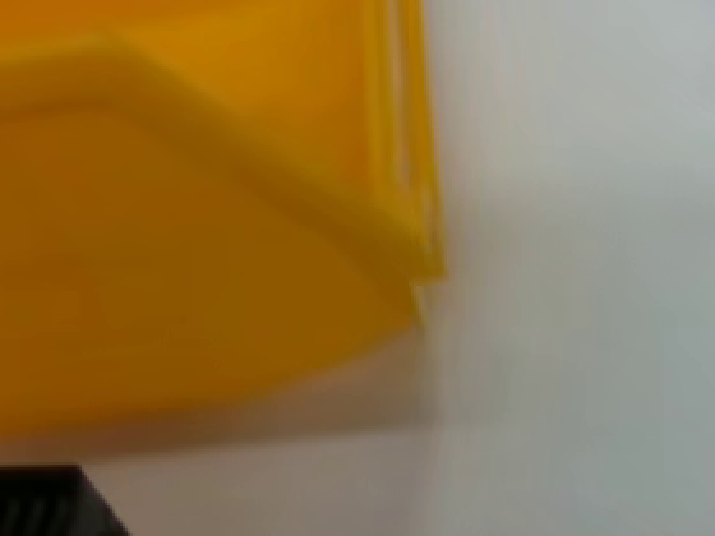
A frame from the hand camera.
The camera is separated from the spot at (218, 320) by twenty-nine centimetres.
Along the camera's viewing axis, the spot at (688, 49) is thirty-six centimetres out.
Measured from the camera, the spot at (231, 230) is twenty-six centimetres away.
The camera's distance to the spot at (394, 297) comes out to twenty-nine centimetres.
The spot at (688, 49) lies at a distance from the spot at (680, 264) of about six centimetres.
